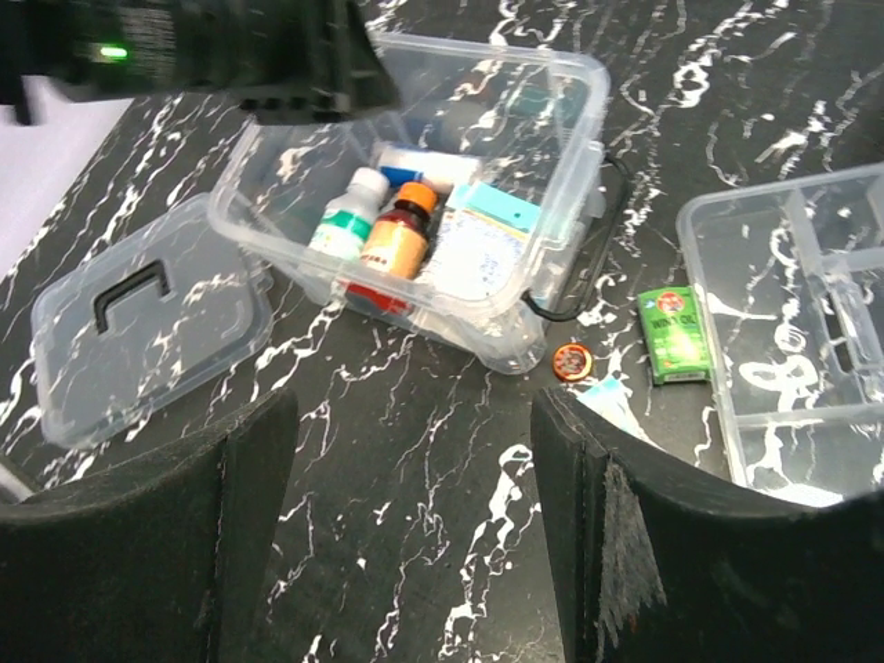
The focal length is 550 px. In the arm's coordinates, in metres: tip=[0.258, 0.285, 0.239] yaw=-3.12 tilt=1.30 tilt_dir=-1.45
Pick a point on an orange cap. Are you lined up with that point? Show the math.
Orange cap: at (412, 192)
Going straight down, the gripper lands at: (536, 493)
Offset right in the image ≈ -0.069 m
Offset up in the image ≈ 0.217 m
Image right, in the arm's axes = (cos(yaw), sin(yaw)) = (cos(-3.12), sin(-3.12)) = (-1.000, -0.022)
Image up, in the arm's axes = (-sin(yaw), cos(yaw)) = (0.022, -1.000)
Move = offset right * image right + offset up * image up = -0.069 * (-1.000, -0.022) + 0.217 * (0.022, -1.000) = (0.074, -0.215) m
Target = tip + move = (0.258, 0.285) + (0.074, -0.215) = (0.332, 0.070) m
Distance to move = sqrt(0.074^2 + (-0.215)^2) = 0.227 m
Lined up (within 0.02 m)? 0.227 >= 0.02, so no
